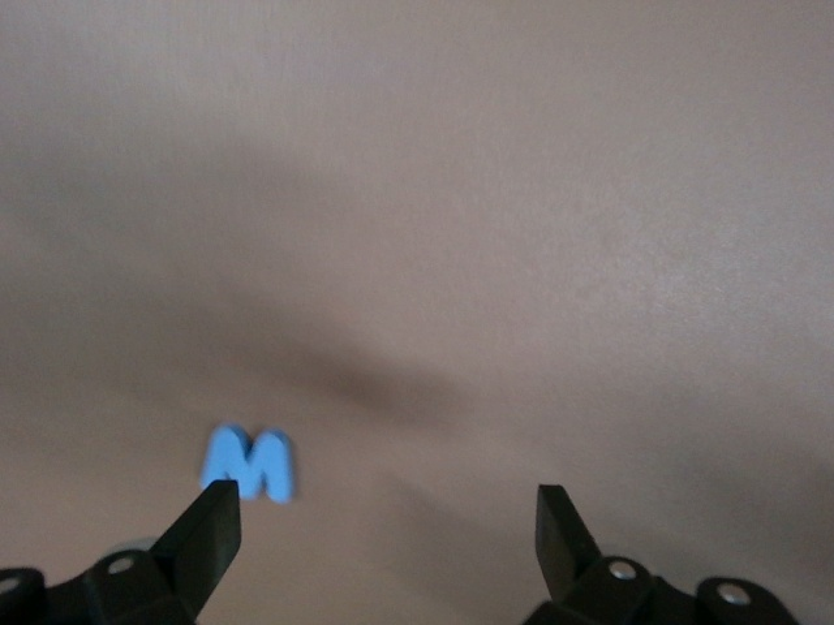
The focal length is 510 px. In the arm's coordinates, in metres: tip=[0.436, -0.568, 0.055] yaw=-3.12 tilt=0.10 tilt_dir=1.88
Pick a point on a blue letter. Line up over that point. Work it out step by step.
Blue letter: pixel (258, 462)
Where the gripper would land: (394, 431)
Offset right in the image ≈ -0.059 m
Offset up in the image ≈ -0.010 m
Image right, in the arm's axes = (cos(yaw), sin(yaw)) = (cos(-3.12), sin(-3.12)) = (-1.000, -0.022)
Image up, in the arm's axes = (-sin(yaw), cos(yaw)) = (0.022, -1.000)
Move = offset right · image right + offset up · image up = -0.059 · (-1.000, -0.022) + (-0.010) · (0.022, -1.000) = (0.059, 0.011) m
New position = tip + move = (0.436, -0.568) + (0.059, 0.011) = (0.495, -0.557) m
Length of the move = √(0.059² + 0.011²) = 0.060 m
Lined up to begin with (within 0.02 m)? 0.060 ≥ 0.02, so no
